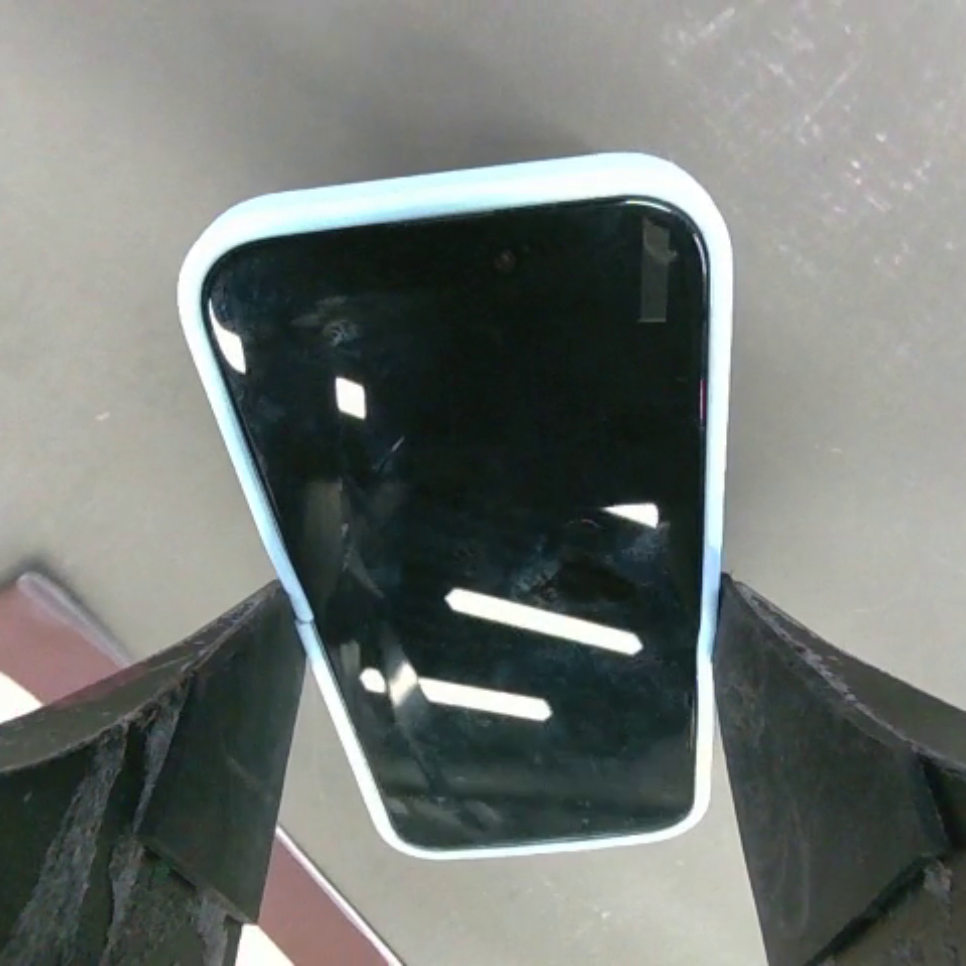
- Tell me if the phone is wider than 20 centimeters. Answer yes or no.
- no
